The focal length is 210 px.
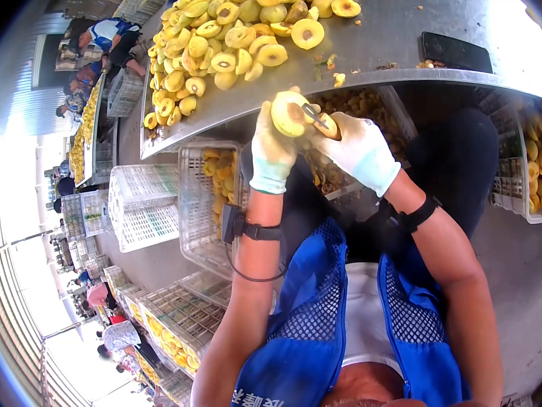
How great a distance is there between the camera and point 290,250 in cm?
43.2

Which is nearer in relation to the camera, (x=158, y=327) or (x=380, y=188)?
(x=380, y=188)

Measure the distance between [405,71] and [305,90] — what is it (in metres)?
0.21

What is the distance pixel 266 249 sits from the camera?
37.9 centimetres

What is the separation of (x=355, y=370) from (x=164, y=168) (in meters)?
1.23

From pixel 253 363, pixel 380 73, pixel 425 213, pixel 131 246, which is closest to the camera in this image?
pixel 253 363

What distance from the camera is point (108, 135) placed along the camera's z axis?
6.680 ft

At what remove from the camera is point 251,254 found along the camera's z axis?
1.215 feet

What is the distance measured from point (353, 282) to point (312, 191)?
0.690 ft

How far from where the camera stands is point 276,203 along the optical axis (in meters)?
0.36

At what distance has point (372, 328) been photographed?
204 millimetres

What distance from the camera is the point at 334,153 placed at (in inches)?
10.76

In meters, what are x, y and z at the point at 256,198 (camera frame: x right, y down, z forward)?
(-0.025, -0.009, 0.360)

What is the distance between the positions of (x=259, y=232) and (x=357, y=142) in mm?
216

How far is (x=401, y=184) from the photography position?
0.24m

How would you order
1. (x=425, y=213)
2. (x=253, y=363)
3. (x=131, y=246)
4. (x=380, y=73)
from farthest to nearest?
(x=131, y=246), (x=380, y=73), (x=425, y=213), (x=253, y=363)

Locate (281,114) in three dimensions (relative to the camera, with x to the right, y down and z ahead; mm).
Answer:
(14, -128, 279)

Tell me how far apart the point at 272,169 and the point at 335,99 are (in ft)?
1.68

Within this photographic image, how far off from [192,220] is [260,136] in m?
0.77

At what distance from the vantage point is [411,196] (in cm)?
23.3

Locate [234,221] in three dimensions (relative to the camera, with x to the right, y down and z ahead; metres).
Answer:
(-0.064, 0.031, 0.365)

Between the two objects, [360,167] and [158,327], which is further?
[158,327]

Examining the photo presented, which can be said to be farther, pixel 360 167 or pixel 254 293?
pixel 254 293
